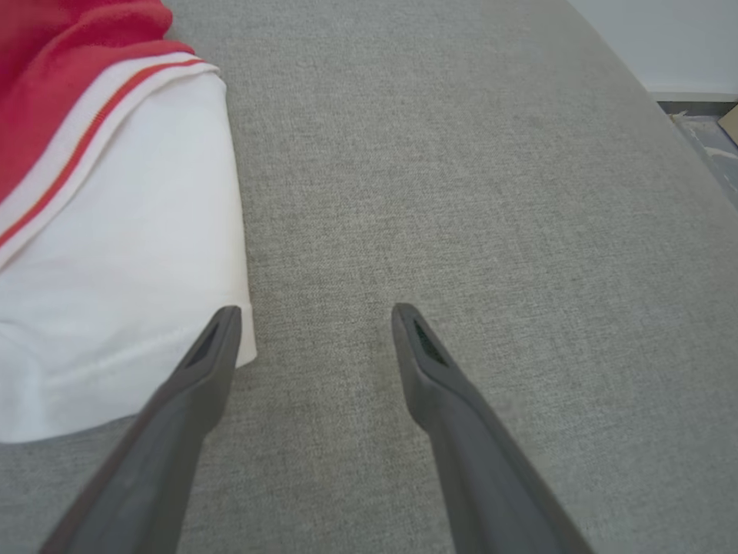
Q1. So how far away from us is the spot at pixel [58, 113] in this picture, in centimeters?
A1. 13.2 centimeters

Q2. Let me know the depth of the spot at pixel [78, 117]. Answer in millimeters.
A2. 135 millimeters

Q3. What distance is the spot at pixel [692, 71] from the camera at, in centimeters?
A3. 78.4 centimeters

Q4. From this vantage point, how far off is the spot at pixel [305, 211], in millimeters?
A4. 153 millimeters

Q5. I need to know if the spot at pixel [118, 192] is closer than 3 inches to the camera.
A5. nope

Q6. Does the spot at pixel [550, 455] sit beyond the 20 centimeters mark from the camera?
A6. nope

